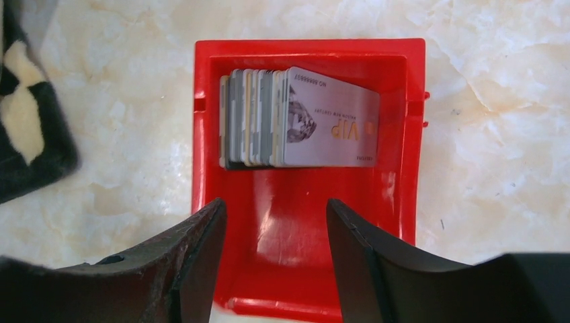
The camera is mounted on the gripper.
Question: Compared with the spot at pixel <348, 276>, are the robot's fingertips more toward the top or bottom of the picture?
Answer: The robot's fingertips are closer to the top edge than the spot at pixel <348, 276>.

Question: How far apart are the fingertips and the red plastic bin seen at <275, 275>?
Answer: The gap is 0.098 meters.

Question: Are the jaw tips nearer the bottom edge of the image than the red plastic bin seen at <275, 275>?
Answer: No.

